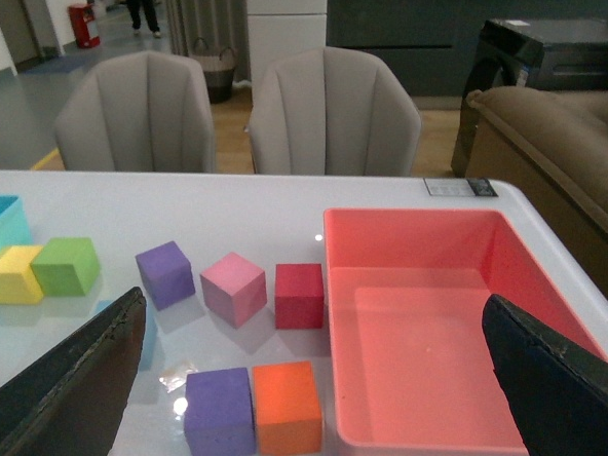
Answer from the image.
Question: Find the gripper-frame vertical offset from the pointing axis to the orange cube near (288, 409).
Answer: down 27.2 cm

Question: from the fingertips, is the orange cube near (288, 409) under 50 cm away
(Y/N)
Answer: Y

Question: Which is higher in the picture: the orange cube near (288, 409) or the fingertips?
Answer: the fingertips

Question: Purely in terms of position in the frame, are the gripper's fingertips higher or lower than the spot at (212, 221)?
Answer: lower

